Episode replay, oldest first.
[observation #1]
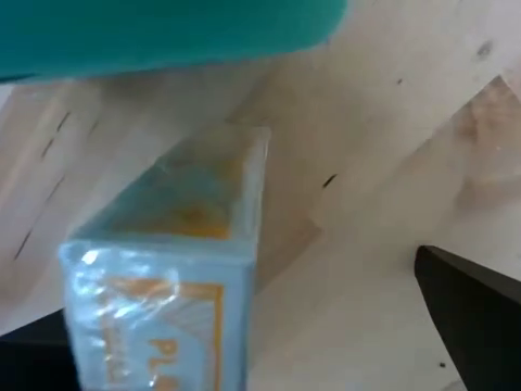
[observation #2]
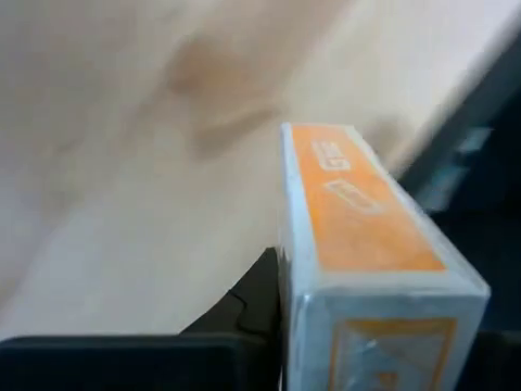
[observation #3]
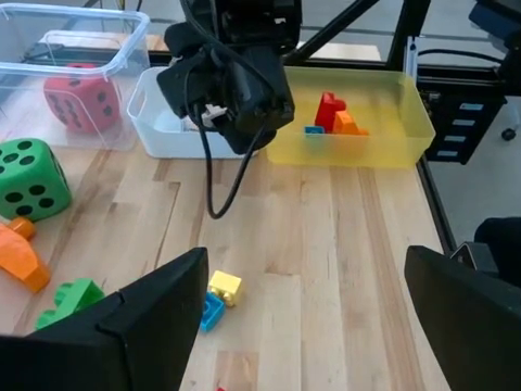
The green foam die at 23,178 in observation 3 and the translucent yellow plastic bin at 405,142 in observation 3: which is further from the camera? The translucent yellow plastic bin
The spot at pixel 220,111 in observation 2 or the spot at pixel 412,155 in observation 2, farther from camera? The spot at pixel 412,155 in observation 2
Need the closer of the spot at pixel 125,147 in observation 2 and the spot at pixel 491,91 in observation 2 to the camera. The spot at pixel 125,147 in observation 2
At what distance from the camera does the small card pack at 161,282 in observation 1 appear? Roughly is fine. 2 in
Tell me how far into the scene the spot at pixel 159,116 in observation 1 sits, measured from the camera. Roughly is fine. 4 in
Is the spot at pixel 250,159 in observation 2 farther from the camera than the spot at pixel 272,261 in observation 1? Yep
